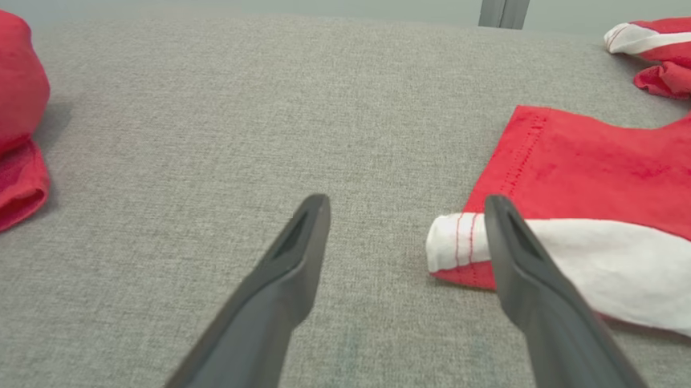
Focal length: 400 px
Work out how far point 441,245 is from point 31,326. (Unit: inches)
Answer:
6.1 inches
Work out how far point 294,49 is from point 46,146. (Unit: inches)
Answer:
6.5 inches
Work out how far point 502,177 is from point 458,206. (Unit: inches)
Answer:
1.1 inches
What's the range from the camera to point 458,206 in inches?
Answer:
7.1 inches
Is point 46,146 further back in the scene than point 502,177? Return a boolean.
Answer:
true
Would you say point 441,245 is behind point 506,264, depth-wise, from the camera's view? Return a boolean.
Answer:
true
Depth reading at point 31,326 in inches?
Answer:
6.1 inches
